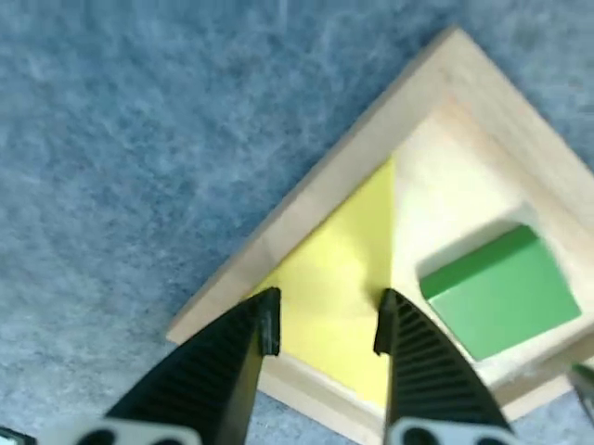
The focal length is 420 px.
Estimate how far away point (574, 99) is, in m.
0.10
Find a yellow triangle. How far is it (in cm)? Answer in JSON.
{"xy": [332, 278], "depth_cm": 12.6}
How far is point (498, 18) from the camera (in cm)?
9.1
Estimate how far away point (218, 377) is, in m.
0.09
